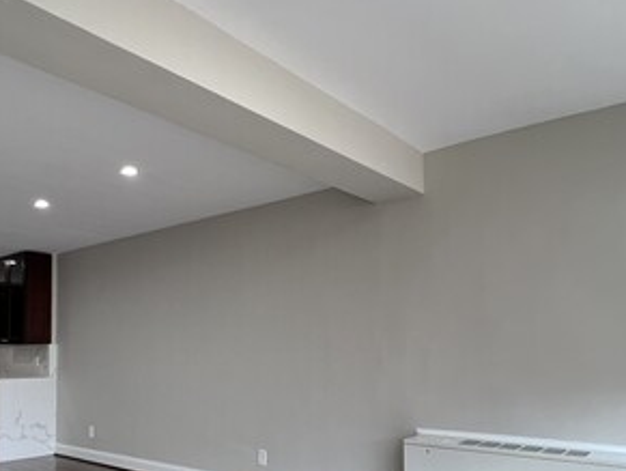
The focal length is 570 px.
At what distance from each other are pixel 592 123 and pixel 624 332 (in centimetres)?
111

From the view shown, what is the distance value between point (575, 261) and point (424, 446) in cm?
131

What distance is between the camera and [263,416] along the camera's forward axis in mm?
4329

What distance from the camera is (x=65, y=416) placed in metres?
5.99

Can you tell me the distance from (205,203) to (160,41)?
100 inches

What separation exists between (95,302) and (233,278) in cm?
208

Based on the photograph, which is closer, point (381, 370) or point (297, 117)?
point (297, 117)

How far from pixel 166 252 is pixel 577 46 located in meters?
3.77

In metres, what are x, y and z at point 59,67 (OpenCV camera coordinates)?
(-0.94, -0.59, 2.16)

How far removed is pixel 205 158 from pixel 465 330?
1.92 metres

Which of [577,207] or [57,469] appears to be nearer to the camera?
[577,207]

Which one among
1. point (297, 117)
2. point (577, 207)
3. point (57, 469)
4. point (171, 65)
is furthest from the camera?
point (57, 469)

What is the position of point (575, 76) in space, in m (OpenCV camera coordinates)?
(1.18, -0.68, 2.92)

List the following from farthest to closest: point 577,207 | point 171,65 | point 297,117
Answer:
point 577,207 > point 297,117 > point 171,65

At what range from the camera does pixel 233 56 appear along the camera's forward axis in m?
2.47

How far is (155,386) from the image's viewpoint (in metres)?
5.16

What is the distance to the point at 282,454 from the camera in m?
4.16

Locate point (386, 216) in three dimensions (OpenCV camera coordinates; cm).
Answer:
(47, -9, 396)

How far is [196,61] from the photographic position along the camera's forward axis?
2.29m

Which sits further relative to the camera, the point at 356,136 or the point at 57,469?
the point at 57,469

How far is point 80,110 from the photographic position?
2.94 metres

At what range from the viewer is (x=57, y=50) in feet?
6.69

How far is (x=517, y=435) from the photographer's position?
126 inches
